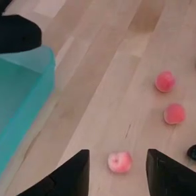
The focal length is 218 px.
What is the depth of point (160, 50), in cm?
40.1
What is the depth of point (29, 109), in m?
0.309
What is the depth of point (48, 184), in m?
0.068
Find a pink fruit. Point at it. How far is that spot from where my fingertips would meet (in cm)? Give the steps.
Where the fingertips would meet: pixel (117, 161), depth ≈ 11.0 cm
Pink fruit: pixel (120, 161), depth ≈ 29.4 cm
Ahead = object depth - fingertip depth = 29.4 - 11.0 = 18.4 cm
Right of the fingertips ≈ 2.1 cm
Down from the fingertips ≈ 3.2 cm
Distance = √(ahead² + right² + down²) = √(18.4² + 2.1² + 3.2²) = 18.8 cm
